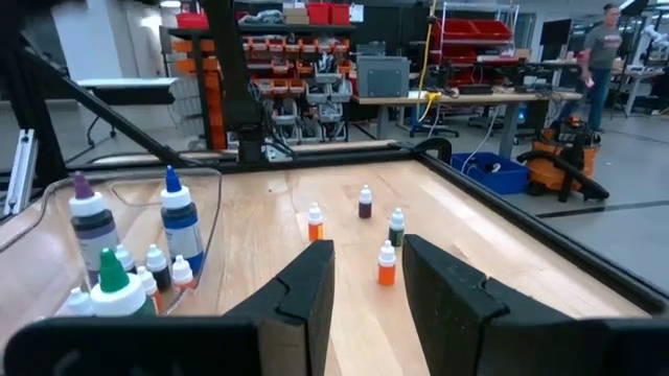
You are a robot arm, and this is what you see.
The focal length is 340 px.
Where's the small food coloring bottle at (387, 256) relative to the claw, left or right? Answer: The small food coloring bottle at (387, 256)? right.
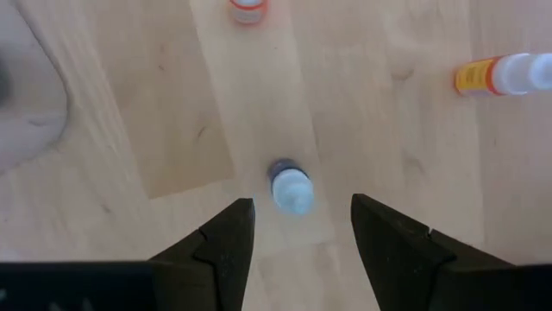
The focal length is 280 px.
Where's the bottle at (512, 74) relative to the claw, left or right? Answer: The bottle at (512, 74)? right.
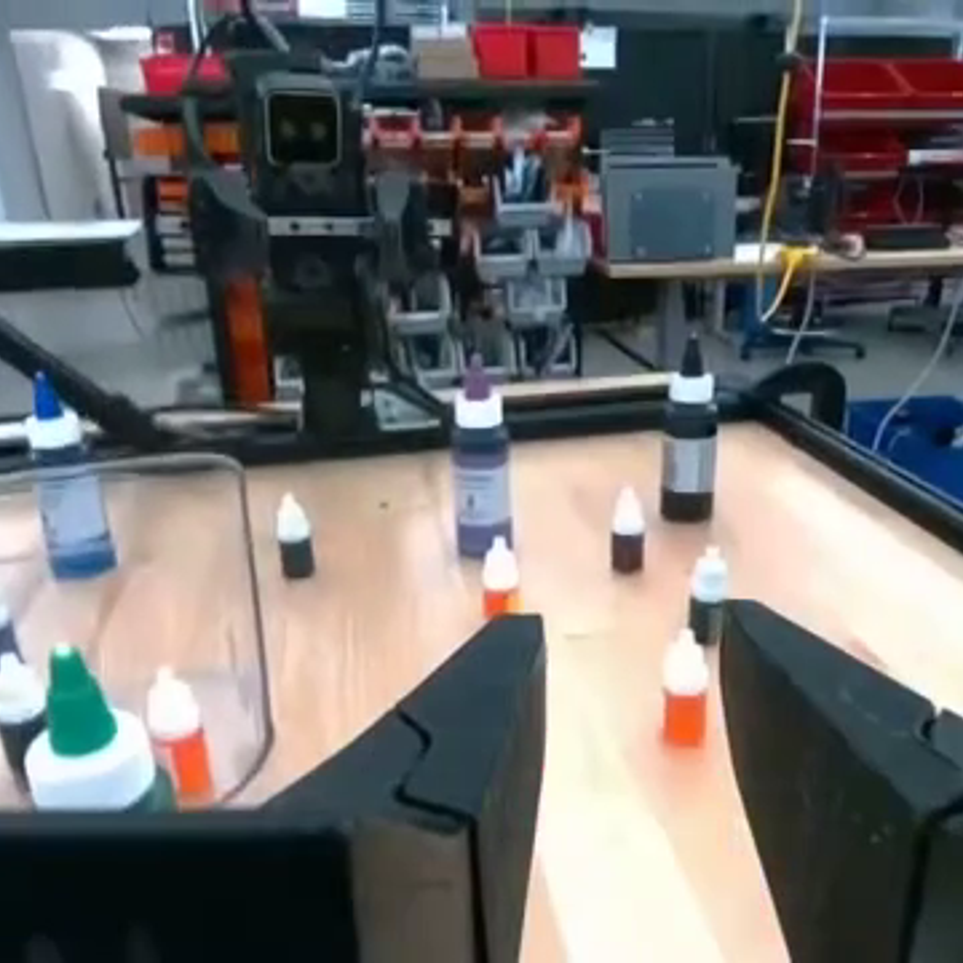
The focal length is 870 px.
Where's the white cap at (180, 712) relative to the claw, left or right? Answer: The white cap at (180, 712)? left.
